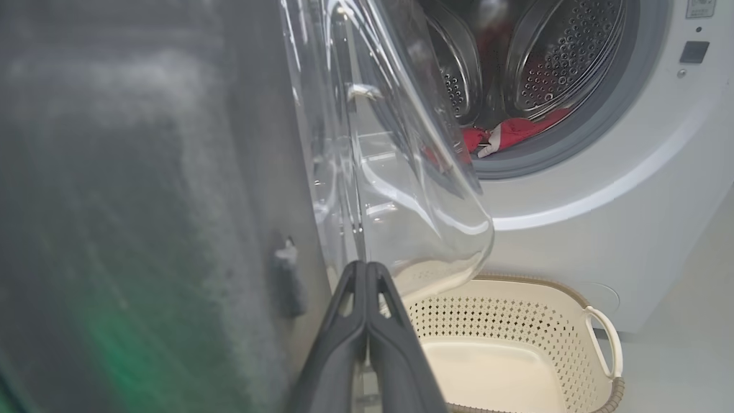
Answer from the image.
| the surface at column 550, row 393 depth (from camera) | 52.0 cm |
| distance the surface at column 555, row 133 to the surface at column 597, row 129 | 4.6 cm |
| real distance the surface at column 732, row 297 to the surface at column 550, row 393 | 46.0 cm |
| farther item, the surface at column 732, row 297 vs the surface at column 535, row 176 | The surface at column 732, row 297 |
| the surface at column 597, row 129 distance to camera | 42.1 cm |
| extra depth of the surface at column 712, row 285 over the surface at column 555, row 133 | 22.4 cm |
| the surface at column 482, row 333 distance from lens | 59.4 cm |
